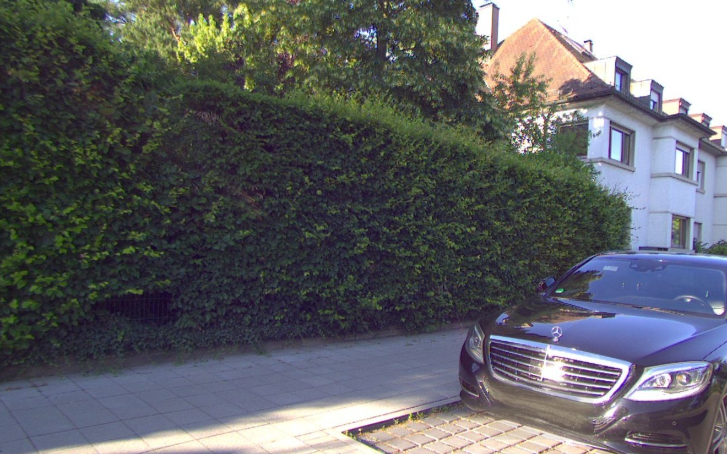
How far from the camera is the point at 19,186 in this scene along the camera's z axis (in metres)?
4.58

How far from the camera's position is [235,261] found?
6055mm

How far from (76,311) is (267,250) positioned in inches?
82.9

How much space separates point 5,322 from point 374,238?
4.35 metres

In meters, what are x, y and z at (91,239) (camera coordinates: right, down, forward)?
(-2.52, 0.11, 4.95)

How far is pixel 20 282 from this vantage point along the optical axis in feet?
14.7

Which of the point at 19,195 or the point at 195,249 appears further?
the point at 195,249

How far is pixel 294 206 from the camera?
6312 millimetres

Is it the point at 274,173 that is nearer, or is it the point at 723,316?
the point at 723,316

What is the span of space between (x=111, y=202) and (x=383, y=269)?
367 centimetres

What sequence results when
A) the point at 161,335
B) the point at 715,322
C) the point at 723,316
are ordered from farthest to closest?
the point at 161,335 > the point at 723,316 > the point at 715,322

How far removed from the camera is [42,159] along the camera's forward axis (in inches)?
178

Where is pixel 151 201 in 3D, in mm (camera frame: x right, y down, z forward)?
(-2105, -242, 5341)

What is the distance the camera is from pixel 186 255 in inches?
225

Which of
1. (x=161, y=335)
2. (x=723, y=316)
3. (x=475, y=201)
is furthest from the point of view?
(x=475, y=201)

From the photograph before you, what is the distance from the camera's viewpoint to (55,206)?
15.5 ft

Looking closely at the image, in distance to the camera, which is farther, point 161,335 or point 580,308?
point 161,335

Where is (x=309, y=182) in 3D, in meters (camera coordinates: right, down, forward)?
(-0.65, -0.51, 6.52)

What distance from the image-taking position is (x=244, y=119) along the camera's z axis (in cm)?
609

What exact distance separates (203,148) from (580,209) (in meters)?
8.46

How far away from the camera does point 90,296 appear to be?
4909 millimetres

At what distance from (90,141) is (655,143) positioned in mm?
23795

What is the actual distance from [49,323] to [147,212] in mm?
1322
